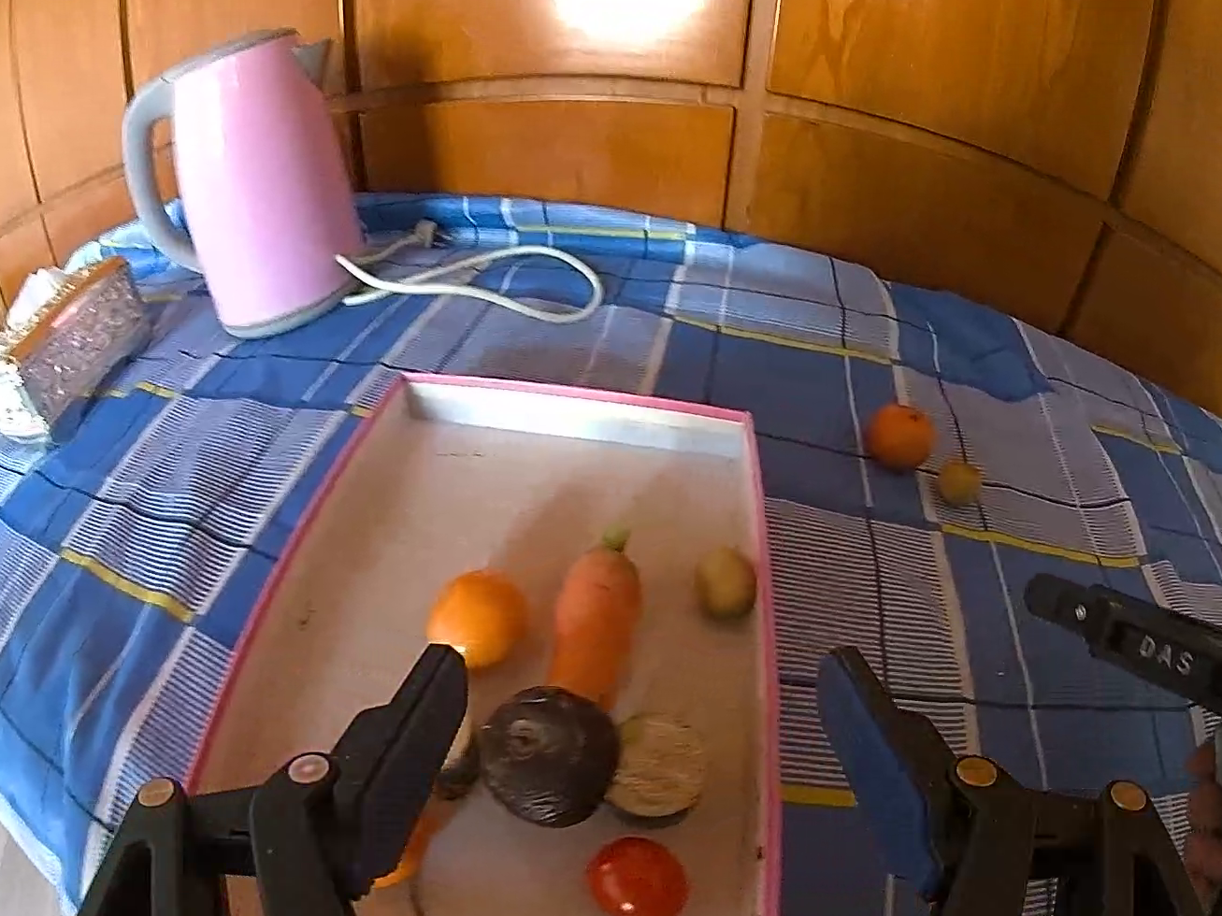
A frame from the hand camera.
**Question:** From the viewpoint of someone looking back toward the camera, is the red tomato at <639, 881> right of the small yellow fruit at <958, 481>? Format: JSON
**Answer:** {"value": "yes"}

**Question:** If the camera pans steadily, which direction, left or right, makes the pink kettle drop out of view soonest? Format: JSON
**Answer:** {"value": "right"}

**Question:** If the robot was trying to centre the small yellow fruit at <958, 481>, did its aim overshoot to the right? Format: JSON
**Answer:** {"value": "no"}

**Question:** For a person facing the camera, which one is on their left, the pink kettle or the carrot? Format: JSON
**Answer:** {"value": "the carrot"}

**Question:** If this picture were rotated 90 degrees clockwise, which of the carrot or the small yellow fruit at <958, 481> would be further left? Format: JSON
**Answer:** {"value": "the carrot"}

**Question:** A robot must reject the incorrect claim about distance to the camera. Which does it reject: the carrot is nearer or the small yellow fruit at <958, 481> is nearer? Format: JSON
**Answer:** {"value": "the small yellow fruit is nearer"}

